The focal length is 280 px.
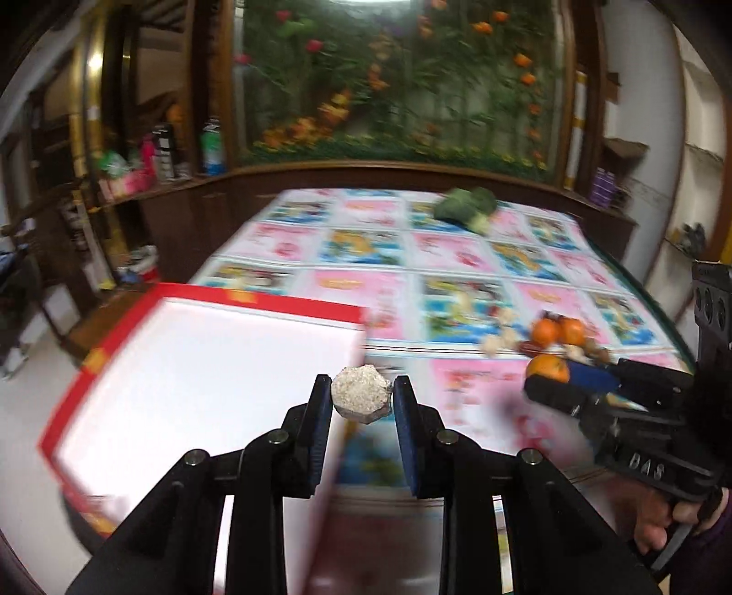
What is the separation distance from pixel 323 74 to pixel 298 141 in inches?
14.57

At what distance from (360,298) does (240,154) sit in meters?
1.368

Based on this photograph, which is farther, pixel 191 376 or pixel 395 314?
pixel 395 314

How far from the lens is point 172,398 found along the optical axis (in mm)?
193

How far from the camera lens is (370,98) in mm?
1055

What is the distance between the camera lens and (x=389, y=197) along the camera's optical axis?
0.612 m

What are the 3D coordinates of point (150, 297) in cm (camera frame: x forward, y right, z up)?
(26.4, -25.1, 1.5)

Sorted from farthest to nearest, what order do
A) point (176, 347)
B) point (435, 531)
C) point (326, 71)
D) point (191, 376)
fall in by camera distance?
point (326, 71)
point (176, 347)
point (191, 376)
point (435, 531)

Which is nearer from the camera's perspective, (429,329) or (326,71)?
(429,329)

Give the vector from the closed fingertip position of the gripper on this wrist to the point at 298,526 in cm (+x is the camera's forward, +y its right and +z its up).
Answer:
(0.1, -3.9, -9.7)

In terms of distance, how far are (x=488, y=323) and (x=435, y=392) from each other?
120 millimetres

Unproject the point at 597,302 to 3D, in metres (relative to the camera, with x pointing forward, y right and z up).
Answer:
(0.335, 0.374, 0.012)

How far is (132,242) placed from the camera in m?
1.471

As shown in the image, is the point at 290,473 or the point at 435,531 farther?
the point at 435,531

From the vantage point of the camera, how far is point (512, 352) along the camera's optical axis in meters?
0.262

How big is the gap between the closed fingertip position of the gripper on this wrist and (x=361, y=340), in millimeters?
139

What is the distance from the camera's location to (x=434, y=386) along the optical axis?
0.763 feet

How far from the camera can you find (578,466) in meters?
0.153

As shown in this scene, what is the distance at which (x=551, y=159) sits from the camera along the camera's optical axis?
3.643 ft

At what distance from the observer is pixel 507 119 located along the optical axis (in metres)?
1.073

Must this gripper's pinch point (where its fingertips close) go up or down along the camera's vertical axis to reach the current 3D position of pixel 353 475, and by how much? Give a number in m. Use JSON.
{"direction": "down", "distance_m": 0.077}

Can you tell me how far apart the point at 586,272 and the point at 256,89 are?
1.547 m

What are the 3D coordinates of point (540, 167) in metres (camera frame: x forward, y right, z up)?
(1.143, 0.940, 0.756)

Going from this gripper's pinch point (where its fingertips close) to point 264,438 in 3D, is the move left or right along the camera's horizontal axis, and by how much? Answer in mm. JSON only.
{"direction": "left", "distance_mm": 29}

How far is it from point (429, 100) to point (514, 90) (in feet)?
1.558

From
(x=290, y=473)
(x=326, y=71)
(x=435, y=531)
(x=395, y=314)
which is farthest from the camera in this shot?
(x=326, y=71)

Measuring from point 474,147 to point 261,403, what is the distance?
1.479 m
